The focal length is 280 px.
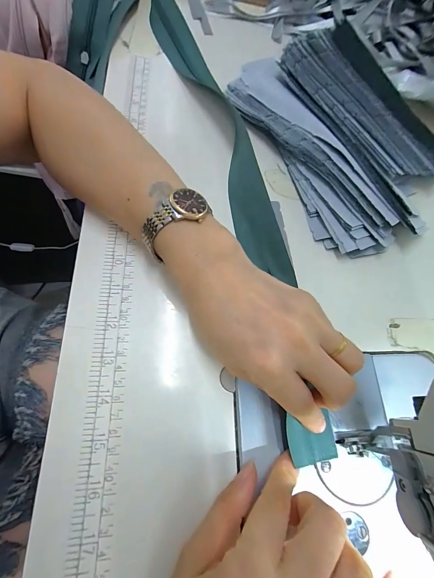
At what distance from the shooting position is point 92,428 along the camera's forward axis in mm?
184

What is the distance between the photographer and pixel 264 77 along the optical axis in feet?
1.002

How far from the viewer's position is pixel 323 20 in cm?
38.5

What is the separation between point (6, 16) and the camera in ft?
1.019

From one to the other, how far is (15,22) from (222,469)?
49.2cm

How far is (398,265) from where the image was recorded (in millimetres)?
280

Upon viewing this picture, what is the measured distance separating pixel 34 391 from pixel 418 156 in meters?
0.512

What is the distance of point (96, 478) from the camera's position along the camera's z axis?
6.85 inches

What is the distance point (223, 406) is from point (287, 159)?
24.7 centimetres

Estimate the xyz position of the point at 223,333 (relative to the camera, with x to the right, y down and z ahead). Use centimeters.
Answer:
(0.4, 2.7, 17.1)

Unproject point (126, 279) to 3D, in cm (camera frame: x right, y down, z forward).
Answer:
(-7.2, -0.8, 22.5)

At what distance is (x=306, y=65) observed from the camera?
13.27 inches

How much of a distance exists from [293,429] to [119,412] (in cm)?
11.9

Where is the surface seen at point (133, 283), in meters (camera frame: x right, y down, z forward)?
(-0.066, -0.004, 0.225)

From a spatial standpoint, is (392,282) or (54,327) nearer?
(392,282)

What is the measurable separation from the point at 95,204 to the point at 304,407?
0.697 feet

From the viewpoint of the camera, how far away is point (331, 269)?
0.871 feet

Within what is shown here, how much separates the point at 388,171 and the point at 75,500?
38.9cm

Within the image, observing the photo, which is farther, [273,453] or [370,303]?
[370,303]

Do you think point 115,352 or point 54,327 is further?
point 54,327

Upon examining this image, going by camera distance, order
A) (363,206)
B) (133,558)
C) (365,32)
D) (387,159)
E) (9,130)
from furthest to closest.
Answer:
(365,32), (387,159), (363,206), (9,130), (133,558)

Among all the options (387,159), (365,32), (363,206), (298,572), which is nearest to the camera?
(298,572)

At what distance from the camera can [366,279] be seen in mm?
271
